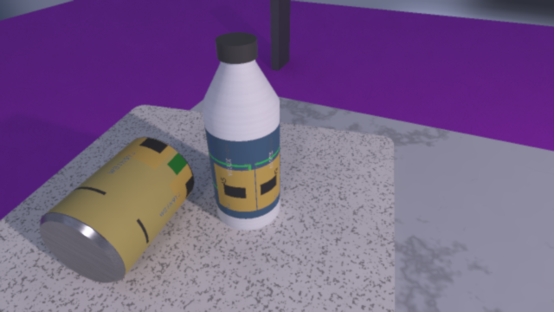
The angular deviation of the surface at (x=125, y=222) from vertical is 34 degrees.
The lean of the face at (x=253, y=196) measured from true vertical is 0 degrees.
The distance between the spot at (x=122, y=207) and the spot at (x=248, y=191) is 3.9in.
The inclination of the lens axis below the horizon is 37 degrees.
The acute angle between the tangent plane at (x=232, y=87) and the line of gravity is 29 degrees.
